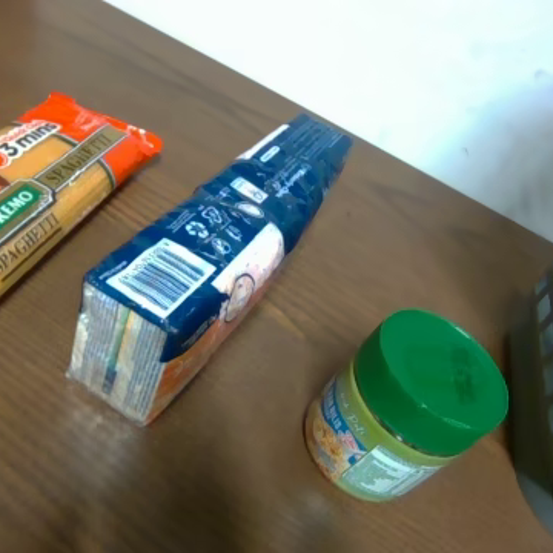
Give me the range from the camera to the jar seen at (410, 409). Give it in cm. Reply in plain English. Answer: The depth of the jar seen at (410, 409) is 21.2 cm.
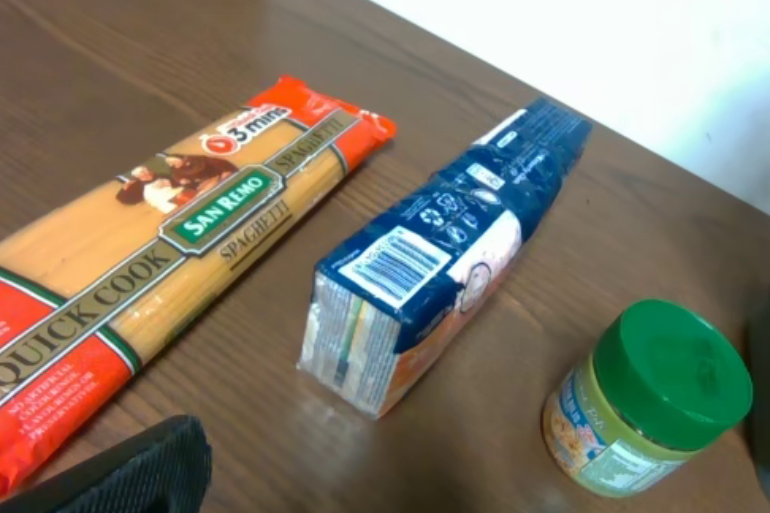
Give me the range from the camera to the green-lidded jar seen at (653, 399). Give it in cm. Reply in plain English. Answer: The depth of the green-lidded jar seen at (653, 399) is 21.1 cm.
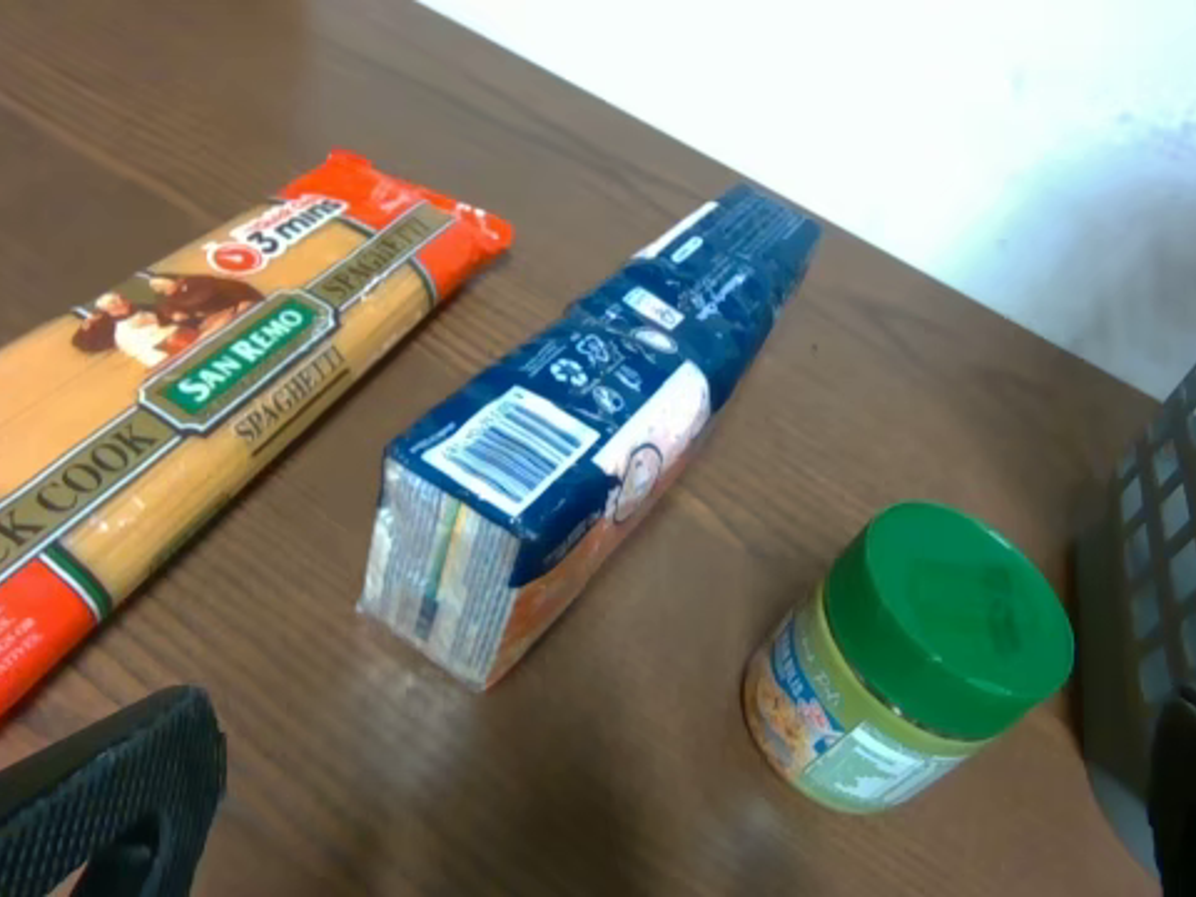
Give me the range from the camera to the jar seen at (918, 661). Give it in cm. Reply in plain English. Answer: The depth of the jar seen at (918, 661) is 21.1 cm.
